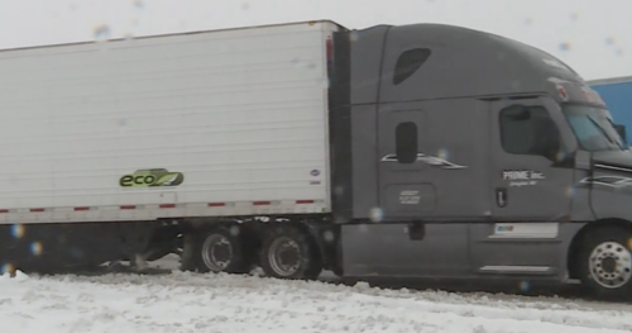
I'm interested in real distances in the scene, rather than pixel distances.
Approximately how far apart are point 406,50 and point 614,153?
2.98 meters

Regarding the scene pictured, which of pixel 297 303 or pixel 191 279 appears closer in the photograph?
pixel 297 303

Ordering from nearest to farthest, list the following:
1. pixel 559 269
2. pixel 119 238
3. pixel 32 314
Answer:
pixel 32 314 < pixel 559 269 < pixel 119 238

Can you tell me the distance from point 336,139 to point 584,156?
3257mm

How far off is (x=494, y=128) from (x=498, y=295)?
83.8 inches

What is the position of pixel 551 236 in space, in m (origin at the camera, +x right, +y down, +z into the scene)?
(2.90, 0.86, 10.79)

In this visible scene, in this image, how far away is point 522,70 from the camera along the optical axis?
36.7ft

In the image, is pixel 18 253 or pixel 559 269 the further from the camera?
pixel 18 253

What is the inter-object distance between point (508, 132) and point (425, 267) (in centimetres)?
204

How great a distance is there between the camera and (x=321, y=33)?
1205 centimetres

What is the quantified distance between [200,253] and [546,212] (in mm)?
5181

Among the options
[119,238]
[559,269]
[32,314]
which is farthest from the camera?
[119,238]

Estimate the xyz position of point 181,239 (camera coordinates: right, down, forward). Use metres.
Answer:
(-2.10, 1.15, 13.74)

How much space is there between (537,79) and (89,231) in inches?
280

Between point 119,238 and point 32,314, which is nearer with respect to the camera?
point 32,314

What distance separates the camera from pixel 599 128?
37.1 feet

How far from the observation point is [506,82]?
11212 millimetres

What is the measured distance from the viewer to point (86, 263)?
13.9 metres

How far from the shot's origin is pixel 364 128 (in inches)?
465

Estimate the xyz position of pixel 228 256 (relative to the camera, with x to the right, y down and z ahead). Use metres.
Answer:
(-1.29, 1.32, 12.93)

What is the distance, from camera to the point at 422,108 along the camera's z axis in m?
11.5

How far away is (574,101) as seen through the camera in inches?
444

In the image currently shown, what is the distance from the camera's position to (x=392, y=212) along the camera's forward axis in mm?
11657
